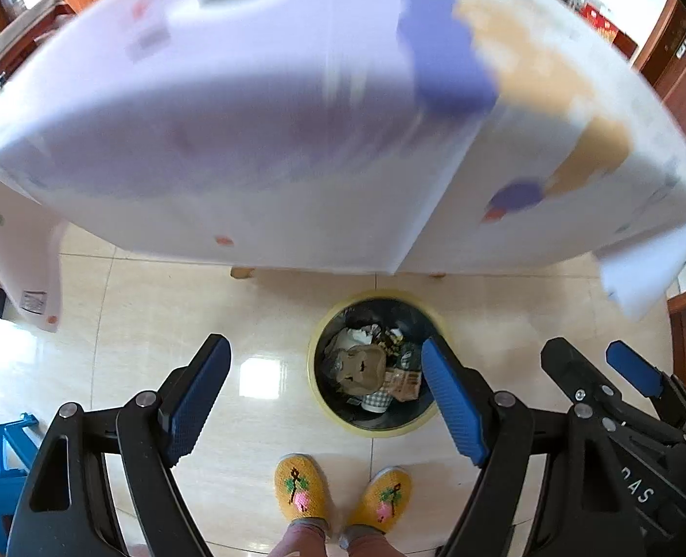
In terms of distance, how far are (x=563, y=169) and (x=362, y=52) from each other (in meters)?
0.102

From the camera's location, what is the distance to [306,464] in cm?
61.7

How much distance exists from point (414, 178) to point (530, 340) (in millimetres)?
819

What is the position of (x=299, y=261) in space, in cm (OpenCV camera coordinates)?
(-3.0, -1.1, 20.7)

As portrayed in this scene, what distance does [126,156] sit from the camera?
3.77 inches

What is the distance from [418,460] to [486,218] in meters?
0.742

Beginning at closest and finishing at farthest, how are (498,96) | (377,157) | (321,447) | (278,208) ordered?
(498,96) → (377,157) → (278,208) → (321,447)

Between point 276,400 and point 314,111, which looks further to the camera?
point 276,400

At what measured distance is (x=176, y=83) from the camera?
73 millimetres

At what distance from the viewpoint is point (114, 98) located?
0.240 ft

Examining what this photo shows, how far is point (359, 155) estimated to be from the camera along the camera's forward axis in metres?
0.106

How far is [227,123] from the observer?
89 mm

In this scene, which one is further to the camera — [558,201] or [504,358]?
[504,358]

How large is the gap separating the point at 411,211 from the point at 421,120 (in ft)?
0.189

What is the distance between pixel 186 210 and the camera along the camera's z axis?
0.453 feet

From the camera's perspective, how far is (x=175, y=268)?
0.757 meters

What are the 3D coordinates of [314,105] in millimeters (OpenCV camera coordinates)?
(-9, -56, 85)

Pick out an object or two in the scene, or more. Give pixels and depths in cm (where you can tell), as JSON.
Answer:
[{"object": "pale tiled floor", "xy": [141, 319], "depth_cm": 70.3}, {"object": "table", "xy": [238, 144], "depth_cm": 9.8}, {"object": "trash bin", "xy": [331, 319]}]
